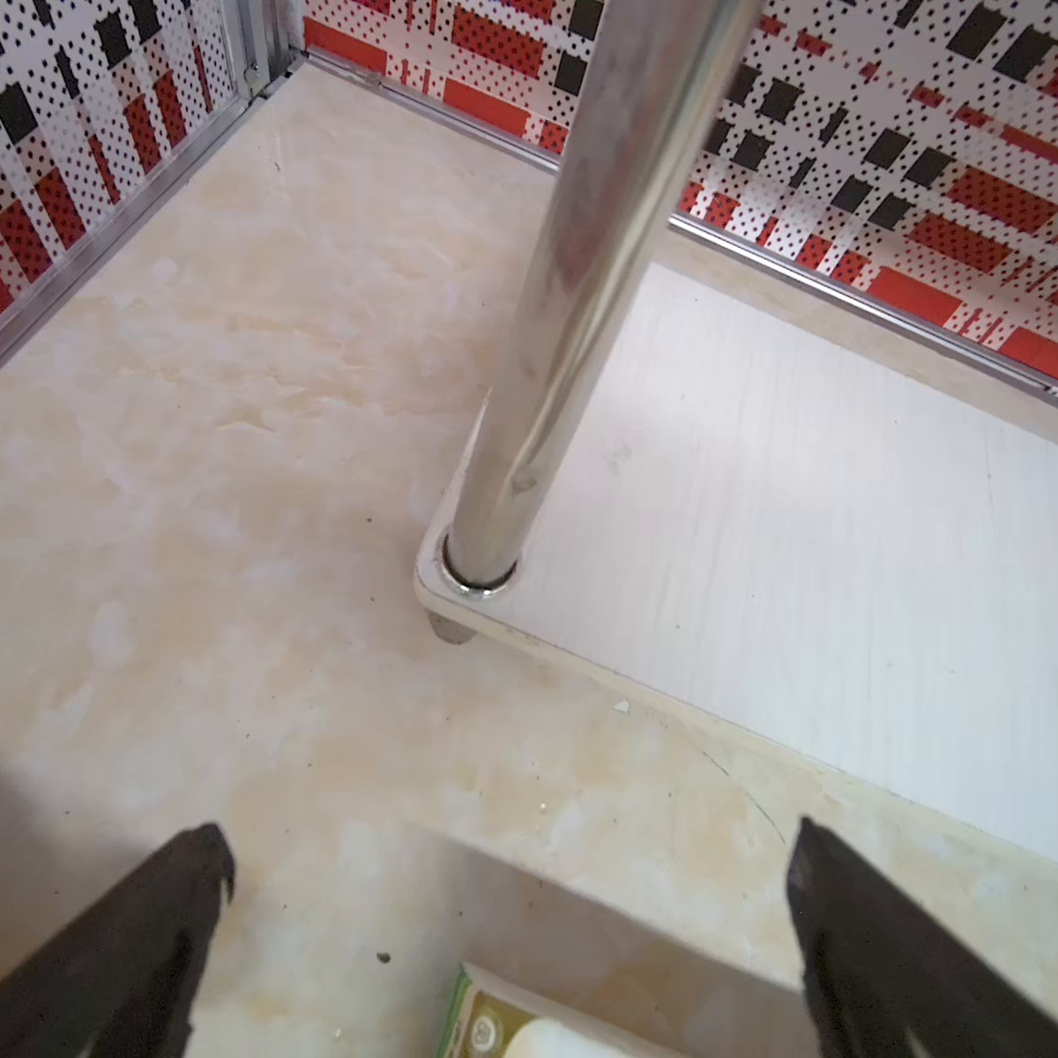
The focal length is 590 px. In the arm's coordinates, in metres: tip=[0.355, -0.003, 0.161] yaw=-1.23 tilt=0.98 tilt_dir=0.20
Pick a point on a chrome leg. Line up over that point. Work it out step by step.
Chrome leg: at (669, 49)
Where the gripper would land: (415, 863)
Offset right in the picture ≈ 0.005 m
Offset up in the picture ≈ 0.076 m
Picture right, in the arm's axes = (cos(yaw), sin(yaw)) = (cos(-1.23), sin(-1.23)) = (0.334, -0.942)
Picture up, in the arm's axes = (-sin(yaw), cos(yaw)) = (0.942, 0.334)
Move = offset right * picture right + offset up * picture up = 0.005 * (0.334, -0.942) + 0.076 * (0.942, 0.334) = (0.073, 0.021) m
Target = tip + move = (0.355, -0.003) + (0.073, 0.021) = (0.428, 0.018) m
Length of the move = sqrt(0.073^2 + 0.021^2) = 0.076 m
Lined up before the move (within 0.02 m)? 0.076 >= 0.02, so no
